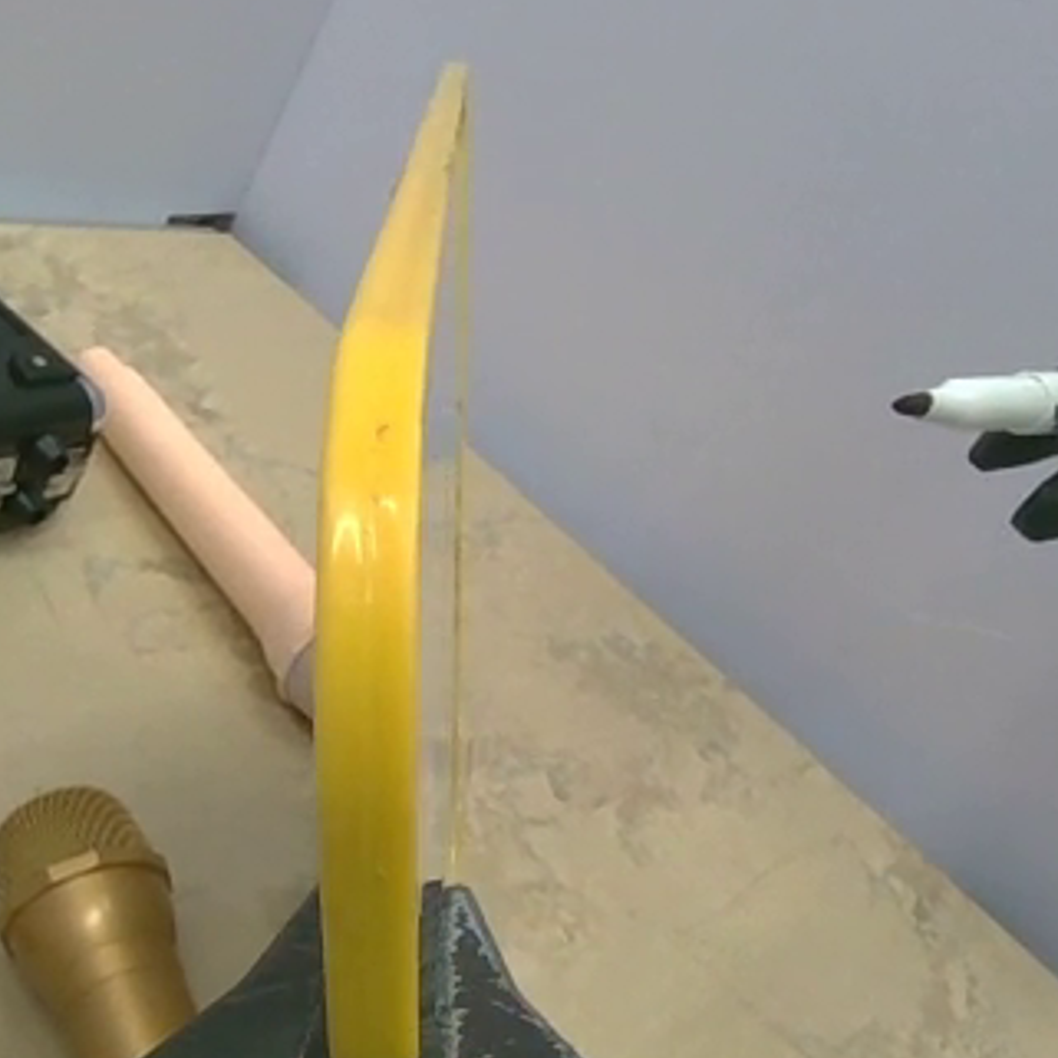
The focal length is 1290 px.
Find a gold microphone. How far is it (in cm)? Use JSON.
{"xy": [87, 921], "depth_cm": 34.2}
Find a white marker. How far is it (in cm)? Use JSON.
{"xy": [1036, 400], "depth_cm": 20.7}
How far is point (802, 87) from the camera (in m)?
0.677
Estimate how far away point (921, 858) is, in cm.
70.9
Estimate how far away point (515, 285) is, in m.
0.793
